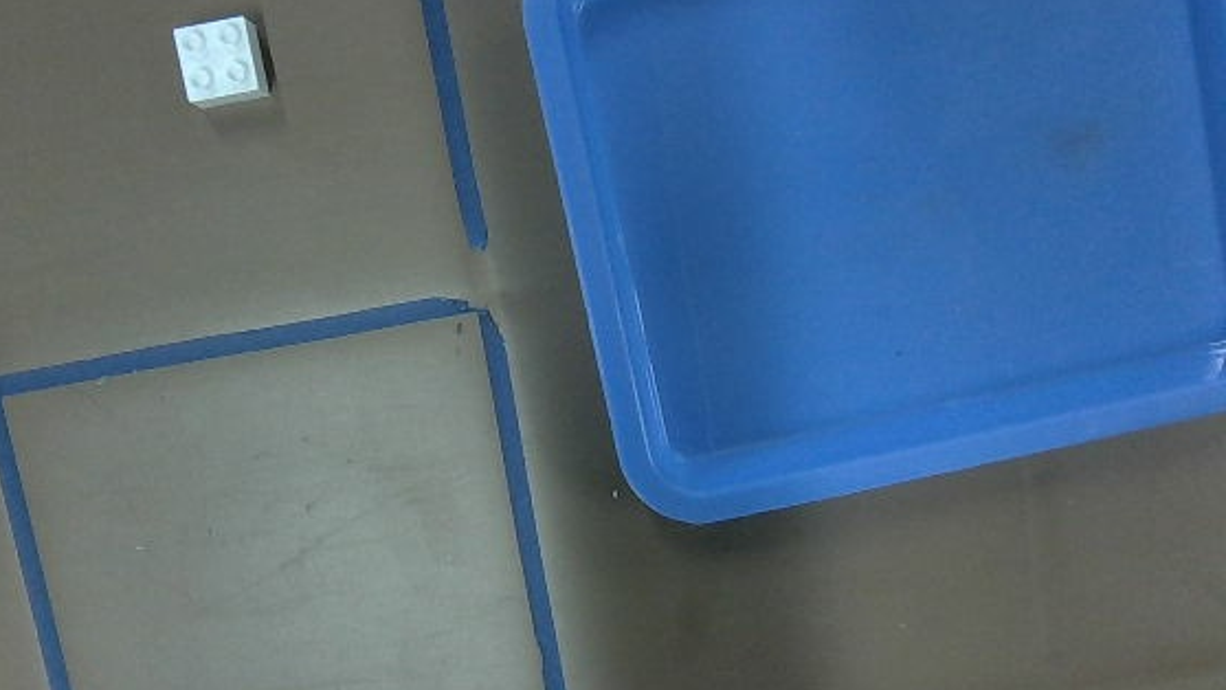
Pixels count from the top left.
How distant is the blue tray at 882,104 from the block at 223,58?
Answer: 0.294 m
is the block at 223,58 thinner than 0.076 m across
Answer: yes
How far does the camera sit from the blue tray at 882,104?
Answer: 0.461 m
